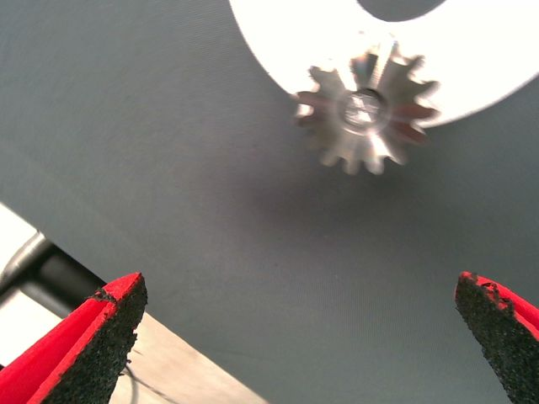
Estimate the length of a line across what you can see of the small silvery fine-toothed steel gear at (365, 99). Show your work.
True size ≈ 3.7 cm
Opposite edges: (352, 59), (384, 158)
Size in pixels = √((384 - 352)² + (158 - 59)²) = 104 px
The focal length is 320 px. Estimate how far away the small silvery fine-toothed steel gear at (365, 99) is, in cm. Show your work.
Depth = focal length · true size / size in pixels = 320 · 3.7 / 104 = 11.4 cm
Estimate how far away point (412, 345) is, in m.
0.218
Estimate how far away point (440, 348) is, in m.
0.216
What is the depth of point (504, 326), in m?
0.076
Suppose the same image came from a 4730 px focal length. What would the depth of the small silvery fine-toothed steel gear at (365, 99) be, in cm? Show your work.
Depth = focal length · true size / size in pixels = 4730 · 3.7 / 104 = 168.3 cm
